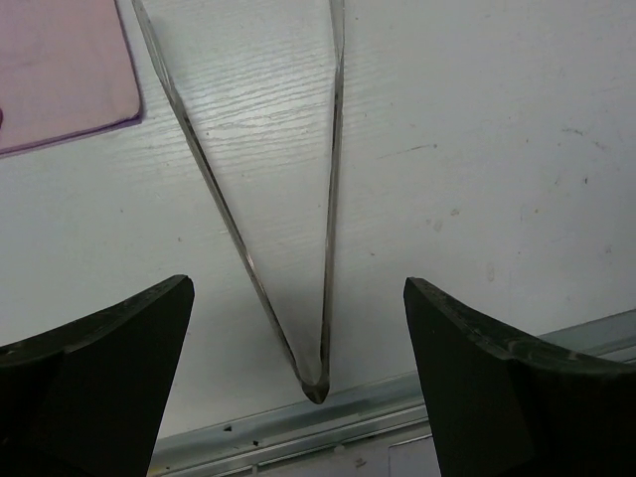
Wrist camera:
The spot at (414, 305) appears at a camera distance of 5 inches.
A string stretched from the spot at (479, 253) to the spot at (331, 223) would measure 4 inches.
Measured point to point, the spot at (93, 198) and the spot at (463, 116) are 10 inches apart.
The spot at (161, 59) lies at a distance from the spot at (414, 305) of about 9 inches.
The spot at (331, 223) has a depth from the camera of 11 inches.
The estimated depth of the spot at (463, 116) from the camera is 11 inches.
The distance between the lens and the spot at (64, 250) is 10 inches.
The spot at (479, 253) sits 11 inches from the camera.
